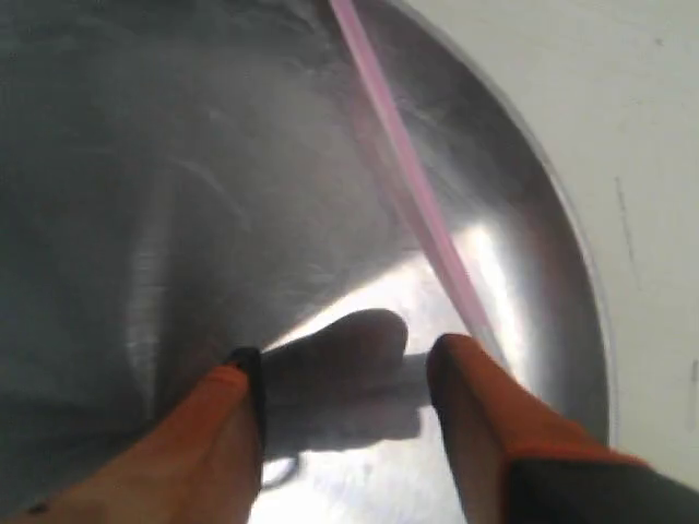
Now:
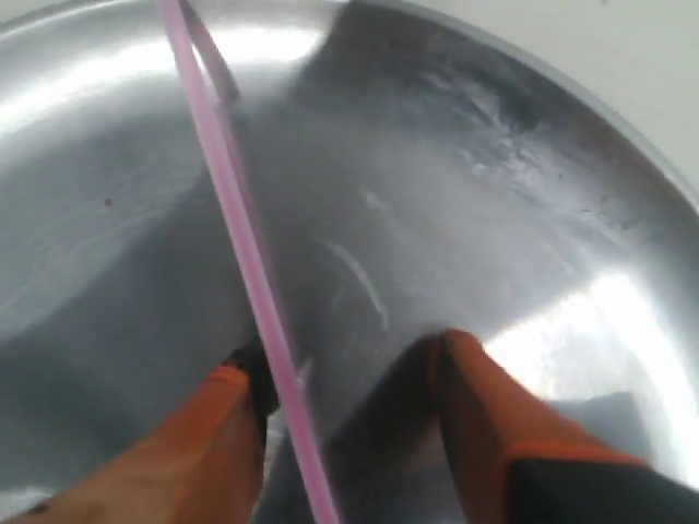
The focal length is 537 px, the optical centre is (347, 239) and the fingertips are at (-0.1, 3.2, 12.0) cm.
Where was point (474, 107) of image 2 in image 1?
[295, 16]
